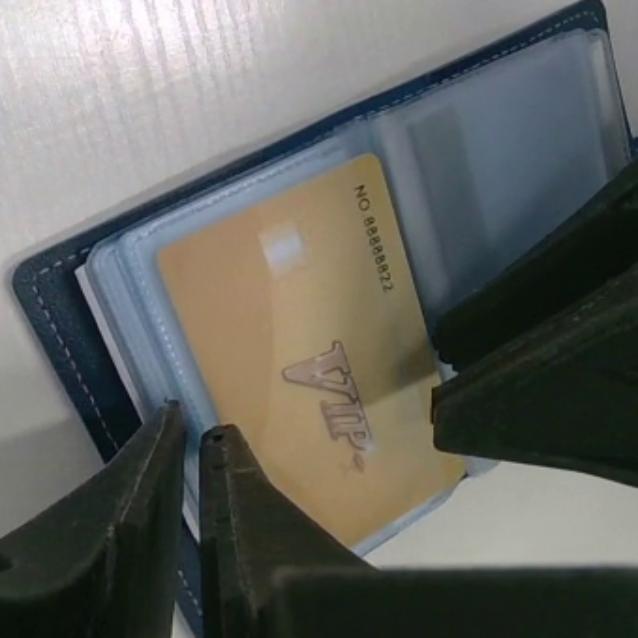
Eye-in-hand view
The approach depth from the fingertips to the tan-gold credit card at (310, 340) is about 2.3 centimeters.
Relative to the end effector, the tan-gold credit card at (310, 340) falls on the right.
